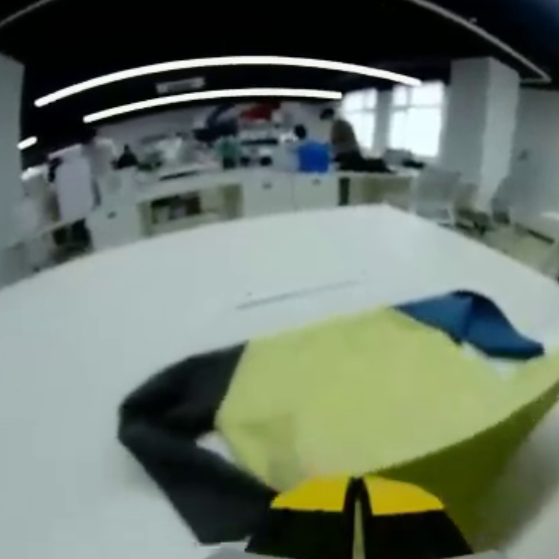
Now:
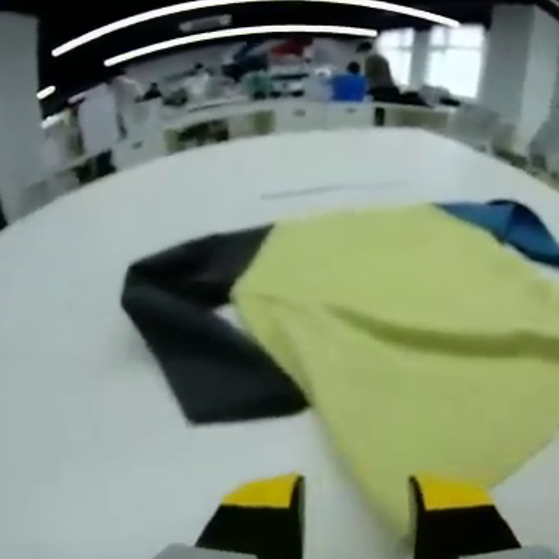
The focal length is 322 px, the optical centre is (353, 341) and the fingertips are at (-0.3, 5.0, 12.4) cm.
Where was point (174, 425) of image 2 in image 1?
[180, 545]
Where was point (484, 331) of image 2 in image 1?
[445, 445]
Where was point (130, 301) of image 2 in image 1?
[127, 439]
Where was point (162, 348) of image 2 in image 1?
[164, 479]
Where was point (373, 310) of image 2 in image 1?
[343, 435]
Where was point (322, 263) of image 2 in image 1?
[294, 387]
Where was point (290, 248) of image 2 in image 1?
[265, 367]
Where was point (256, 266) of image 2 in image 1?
[234, 389]
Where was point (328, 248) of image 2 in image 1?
[298, 369]
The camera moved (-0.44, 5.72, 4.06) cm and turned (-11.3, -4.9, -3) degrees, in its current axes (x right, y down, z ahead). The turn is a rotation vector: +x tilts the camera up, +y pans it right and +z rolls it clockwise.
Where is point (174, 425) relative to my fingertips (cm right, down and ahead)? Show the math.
In image 1: (180, 545)
Lens distortion: too large to triangulate
Depth by eye ≈ 19.3 cm
Right of the camera ≈ -12.4 cm
Down from the camera ≈ 5.8 cm
From the fingertips = (right, down, depth) − fingertips = (-12.4, 5.8, 19.3) − (-0.3, 5.0, 12.4) = (-12.1, 0.8, 6.9) cm
Between the fingers? no
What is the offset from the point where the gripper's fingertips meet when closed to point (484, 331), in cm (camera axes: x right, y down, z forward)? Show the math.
In image 1: (445, 445)
Lens distortion: too large to triangulate
Depth by eye ≈ 25.7 cm
Right of the camera ≈ 11.1 cm
Down from the camera ≈ -0.9 cm
From the fingertips = (right, down, depth) − fingertips = (11.1, -0.9, 25.7) − (-0.3, 5.0, 12.4) = (11.4, -5.9, 13.3) cm
Between the fingers? no
